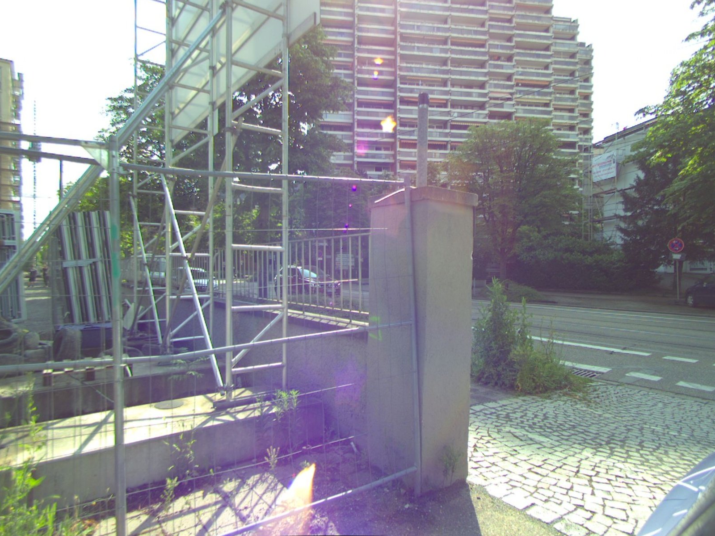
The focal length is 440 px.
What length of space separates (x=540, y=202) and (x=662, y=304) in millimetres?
7419

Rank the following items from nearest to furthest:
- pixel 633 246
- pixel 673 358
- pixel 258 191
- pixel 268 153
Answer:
1. pixel 268 153
2. pixel 673 358
3. pixel 258 191
4. pixel 633 246

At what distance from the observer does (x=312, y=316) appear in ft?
13.5

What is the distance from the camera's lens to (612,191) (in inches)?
1436

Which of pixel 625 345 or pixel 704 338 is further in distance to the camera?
pixel 704 338

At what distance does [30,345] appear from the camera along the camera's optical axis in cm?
511

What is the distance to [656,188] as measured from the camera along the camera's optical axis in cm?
2285

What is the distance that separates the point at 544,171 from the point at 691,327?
1730cm

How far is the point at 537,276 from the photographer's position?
96.5 ft

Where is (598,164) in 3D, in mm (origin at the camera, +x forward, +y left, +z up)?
(36690, -19313, 8011)

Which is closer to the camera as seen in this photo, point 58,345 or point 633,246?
point 58,345

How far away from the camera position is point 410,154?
3.13 metres

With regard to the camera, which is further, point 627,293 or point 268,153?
point 627,293

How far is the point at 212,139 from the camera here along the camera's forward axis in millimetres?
3590

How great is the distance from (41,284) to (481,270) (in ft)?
99.0

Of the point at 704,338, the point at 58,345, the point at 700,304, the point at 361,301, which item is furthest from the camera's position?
the point at 700,304

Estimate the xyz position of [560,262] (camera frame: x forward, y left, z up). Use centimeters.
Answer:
(2818, -1254, 34)

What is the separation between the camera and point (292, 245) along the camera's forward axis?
14.7 ft

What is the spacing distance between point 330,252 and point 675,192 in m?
25.6

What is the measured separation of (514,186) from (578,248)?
850 centimetres

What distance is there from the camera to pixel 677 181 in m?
19.9

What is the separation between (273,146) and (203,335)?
337 cm

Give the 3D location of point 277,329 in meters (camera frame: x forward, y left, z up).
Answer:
(10.75, 1.96, -1.44)
